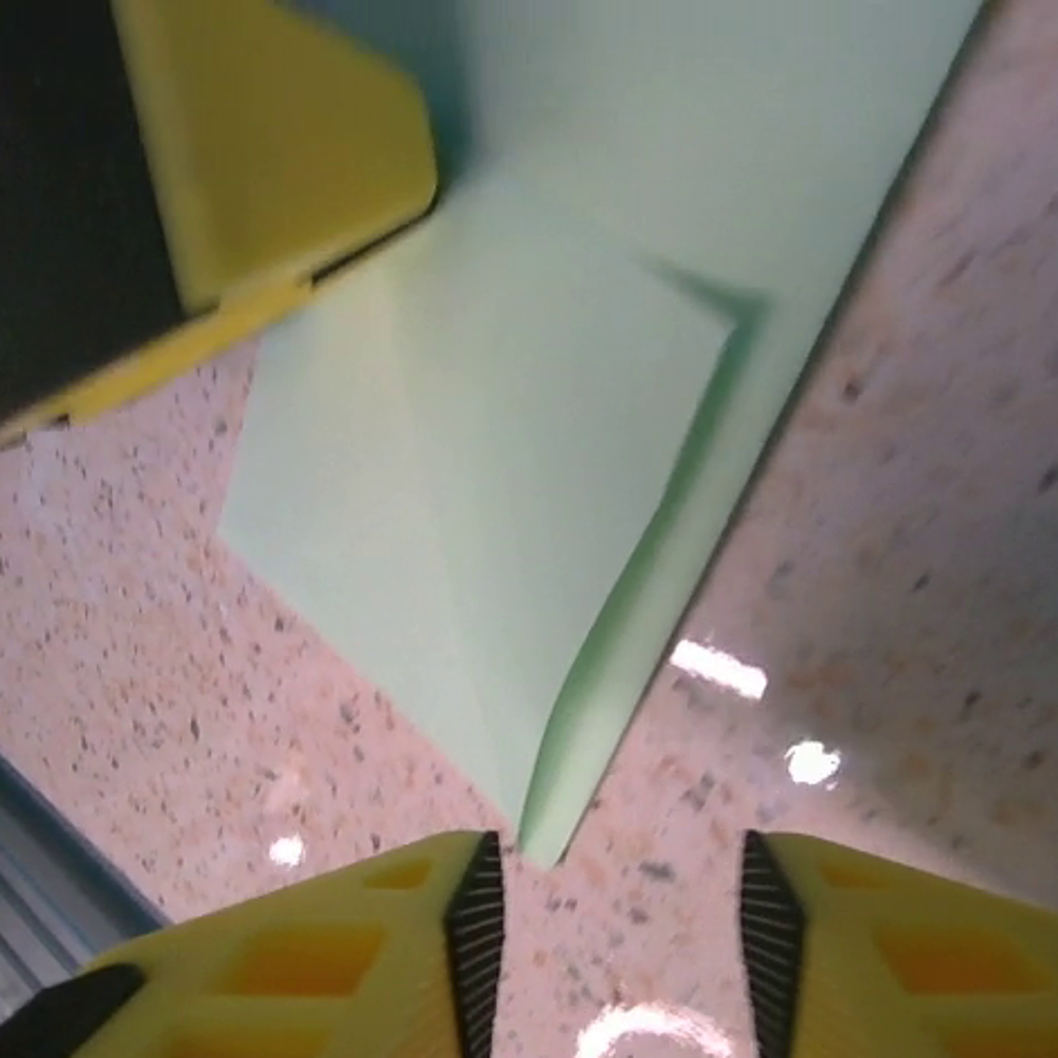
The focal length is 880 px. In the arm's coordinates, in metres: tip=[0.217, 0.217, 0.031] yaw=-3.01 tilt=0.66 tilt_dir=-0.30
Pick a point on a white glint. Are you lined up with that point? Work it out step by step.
White glint: pixel (708, 663)
Going straight down, the gripper lands at: (738, 782)
Offset right in the image ≈ -0.005 m
Offset up in the image ≈ 0.016 m
Image right, in the arm's axes = (cos(yaw), sin(yaw)) = (cos(-3.01), sin(-3.01)) = (-0.991, -0.131)
Image up, in the arm's axes = (-sin(yaw), cos(yaw)) = (0.131, -0.991)
Move = offset right × image right + offset up × image up = -0.005 × (-0.991, -0.131) + 0.016 × (0.131, -0.991) = (0.007, -0.015) m
Target = tip + move = (0.217, 0.217) + (0.007, -0.015) = (0.224, 0.202) m
Length of the move = √(0.007² + (-0.015)²) = 0.017 m
Lined up (within 0.02 m)? 0.017 < 0.02, so yes
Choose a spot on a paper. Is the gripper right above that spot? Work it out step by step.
Paper: pixel (463, 432)
Going straight down, the gripper lands at: (738, 782)
Offset right in the image ≈ -0.046 m
Offset up in the image ≈ 0.043 m
Image right, in the arm's axes = (cos(yaw), sin(yaw)) = (cos(-3.01), sin(-3.01)) = (-0.991, -0.131)
Image up, in the arm's axes = (-sin(yaw), cos(yaw)) = (0.131, -0.991)
Move = offset right × image right + offset up × image up = -0.046 × (-0.991, -0.131) + 0.043 × (0.131, -0.991) = (0.051, -0.037) m
Target = tip + move = (0.217, 0.217) + (0.051, -0.037) = (0.268, 0.180) m
Length of the move = √(0.051² + (-0.037)²) = 0.063 m
Lined up (within 0.02 m)? 0.063 ≥ 0.02, so no
